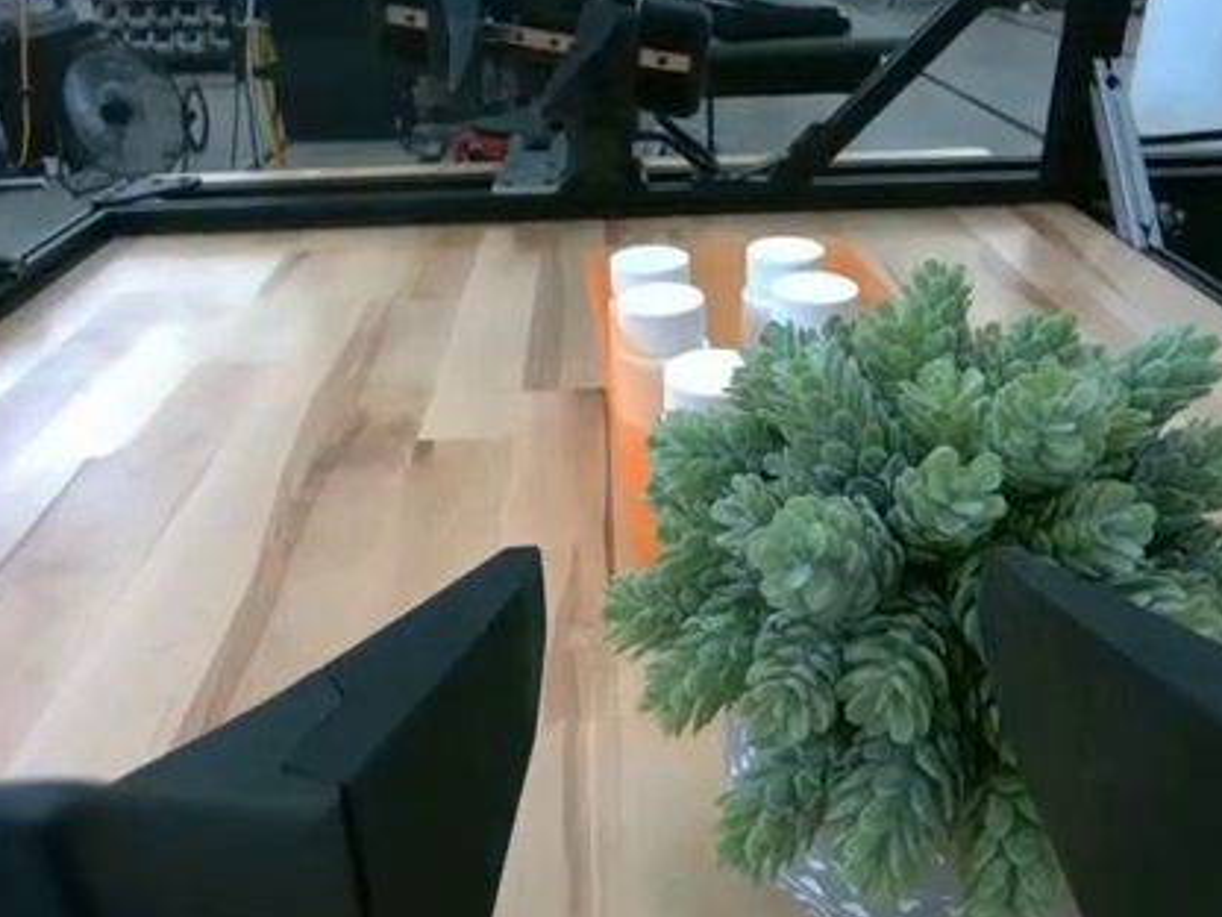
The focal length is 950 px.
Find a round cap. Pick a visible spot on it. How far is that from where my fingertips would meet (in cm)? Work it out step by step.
Where the fingertips would meet: pixel (769, 590), depth ~ 11.0 cm
Round cap: pixel (662, 307), depth ~ 30.2 cm
Ahead = object depth - fingertip depth = 30.2 - 11.0 = 19.2 cm
Right of the fingertips ~ -1.6 cm
Down from the fingertips ~ -5.6 cm
Straight-line distance = sqrt(ahead**2 + right**2 + down**2) = sqrt(19.2**2 + (-1.6)**2 + (-5.6)**2) = 20.1 cm
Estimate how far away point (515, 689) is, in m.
0.090
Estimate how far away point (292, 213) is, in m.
0.601
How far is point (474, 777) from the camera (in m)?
0.079
